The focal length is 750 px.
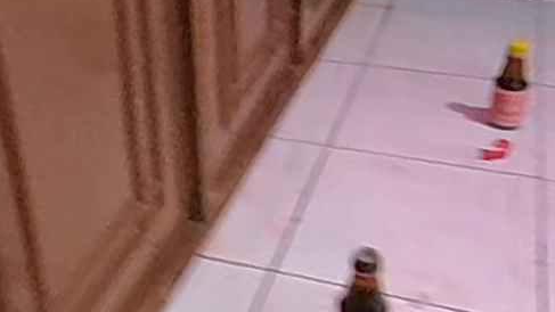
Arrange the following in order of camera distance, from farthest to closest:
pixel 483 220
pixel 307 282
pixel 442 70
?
pixel 442 70, pixel 483 220, pixel 307 282

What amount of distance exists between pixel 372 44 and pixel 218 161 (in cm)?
56.1

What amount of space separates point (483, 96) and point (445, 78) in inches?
2.93

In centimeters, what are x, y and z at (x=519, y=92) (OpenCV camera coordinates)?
(37.5, -10.0, 121.1)

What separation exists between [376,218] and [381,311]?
8.20 inches

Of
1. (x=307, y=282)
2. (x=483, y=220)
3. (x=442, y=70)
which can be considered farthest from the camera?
(x=442, y=70)

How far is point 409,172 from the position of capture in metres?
1.109

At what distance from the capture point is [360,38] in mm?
1435

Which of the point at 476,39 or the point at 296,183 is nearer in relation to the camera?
the point at 296,183

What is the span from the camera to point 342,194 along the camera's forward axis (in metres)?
1.049

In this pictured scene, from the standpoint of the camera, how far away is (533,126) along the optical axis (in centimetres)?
120.6

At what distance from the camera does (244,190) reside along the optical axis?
1.054 metres

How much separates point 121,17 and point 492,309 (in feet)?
1.721

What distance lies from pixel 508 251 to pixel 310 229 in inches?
9.57

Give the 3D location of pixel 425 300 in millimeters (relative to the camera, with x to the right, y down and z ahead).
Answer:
(168, 163, 897)

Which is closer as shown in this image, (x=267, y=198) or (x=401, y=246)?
(x=401, y=246)

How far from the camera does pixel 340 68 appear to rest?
1.420m

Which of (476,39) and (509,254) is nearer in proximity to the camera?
(509,254)

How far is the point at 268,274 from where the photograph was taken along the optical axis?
0.913 metres

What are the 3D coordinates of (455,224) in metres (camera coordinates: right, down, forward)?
(0.224, 0.086, 0.993)

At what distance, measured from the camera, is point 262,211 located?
1.027 metres

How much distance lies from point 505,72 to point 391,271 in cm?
45.5

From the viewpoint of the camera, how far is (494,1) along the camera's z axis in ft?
5.614
